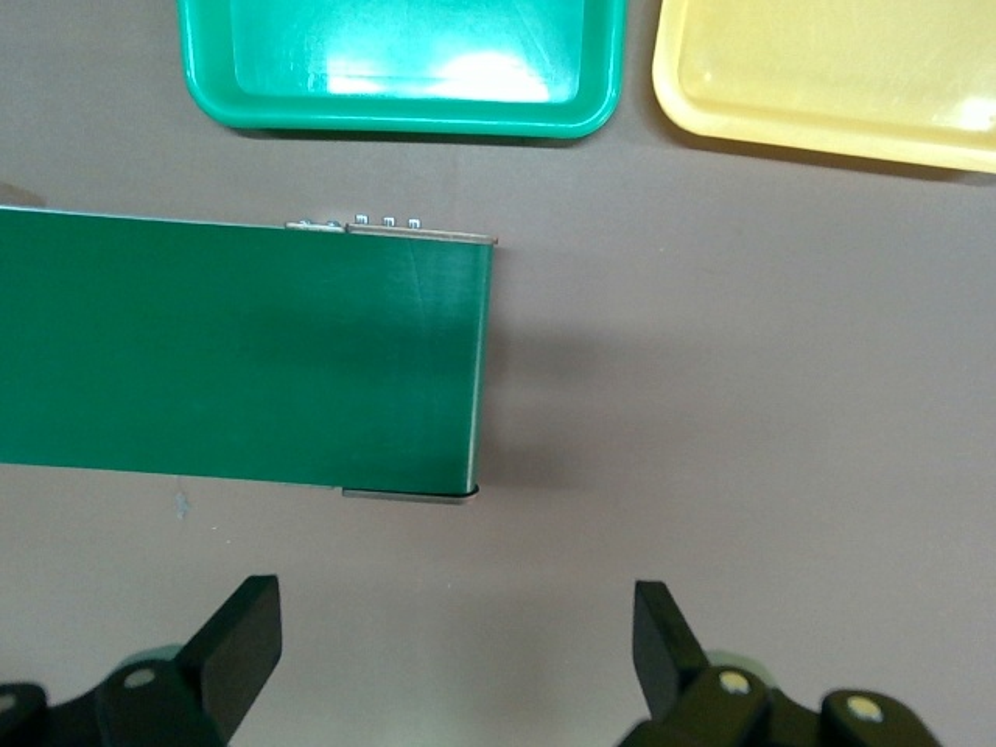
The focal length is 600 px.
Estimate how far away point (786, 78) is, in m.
0.369
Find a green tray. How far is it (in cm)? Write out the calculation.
Position in the image: (444, 66)
Edges: (185, 69), (621, 69)
Size in pixels = 621 - 185 = 436 px
Actual size ~ 25.2 cm
Depth = focal length * actual size / size in pixels = 600 * 25.2 / 436 = 34.7 cm
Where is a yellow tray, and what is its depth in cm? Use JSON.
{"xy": [876, 78], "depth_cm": 36.9}
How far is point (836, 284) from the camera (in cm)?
40.3
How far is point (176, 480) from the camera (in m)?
0.437
